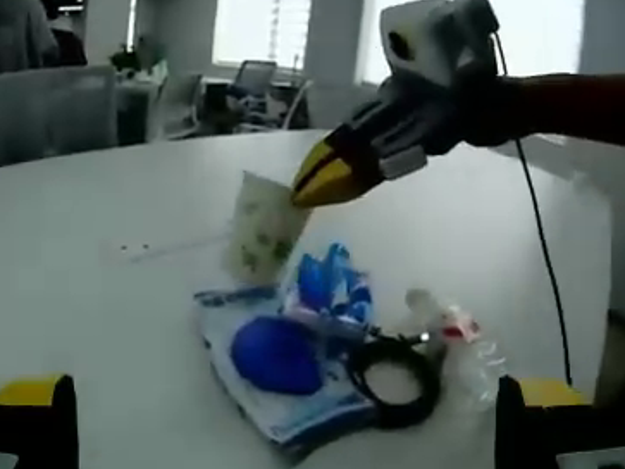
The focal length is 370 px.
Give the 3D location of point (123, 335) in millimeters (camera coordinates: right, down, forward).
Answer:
(-209, 116, 356)

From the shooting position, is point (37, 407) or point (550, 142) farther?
point (550, 142)

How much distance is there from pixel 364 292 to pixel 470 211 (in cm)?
39.3

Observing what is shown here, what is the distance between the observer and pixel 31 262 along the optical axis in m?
0.43

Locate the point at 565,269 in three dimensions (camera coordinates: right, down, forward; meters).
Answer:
(0.487, 0.079, 0.580)

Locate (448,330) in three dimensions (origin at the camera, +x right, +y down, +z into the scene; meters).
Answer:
(0.156, 0.112, 0.392)

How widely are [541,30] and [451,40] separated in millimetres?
2270

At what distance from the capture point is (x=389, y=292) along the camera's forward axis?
1.541 ft

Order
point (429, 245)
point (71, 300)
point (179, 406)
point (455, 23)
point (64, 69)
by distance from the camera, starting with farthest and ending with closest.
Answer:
point (64, 69)
point (429, 245)
point (71, 300)
point (179, 406)
point (455, 23)

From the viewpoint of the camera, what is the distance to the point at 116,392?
29.3cm

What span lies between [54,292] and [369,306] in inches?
16.21

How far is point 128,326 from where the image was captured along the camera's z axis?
1.210ft

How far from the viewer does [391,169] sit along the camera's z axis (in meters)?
0.25

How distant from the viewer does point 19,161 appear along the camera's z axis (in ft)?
2.81

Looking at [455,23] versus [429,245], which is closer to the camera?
[455,23]

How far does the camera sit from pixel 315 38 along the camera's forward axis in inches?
117.74

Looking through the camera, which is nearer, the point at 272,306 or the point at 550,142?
the point at 272,306

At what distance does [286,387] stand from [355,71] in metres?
2.90

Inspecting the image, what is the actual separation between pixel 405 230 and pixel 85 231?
54.2 cm

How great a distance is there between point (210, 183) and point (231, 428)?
0.53m

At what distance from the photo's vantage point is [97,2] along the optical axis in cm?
385.5

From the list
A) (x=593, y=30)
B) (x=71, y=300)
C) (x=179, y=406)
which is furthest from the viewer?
(x=593, y=30)

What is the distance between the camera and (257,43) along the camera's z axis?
11.953ft
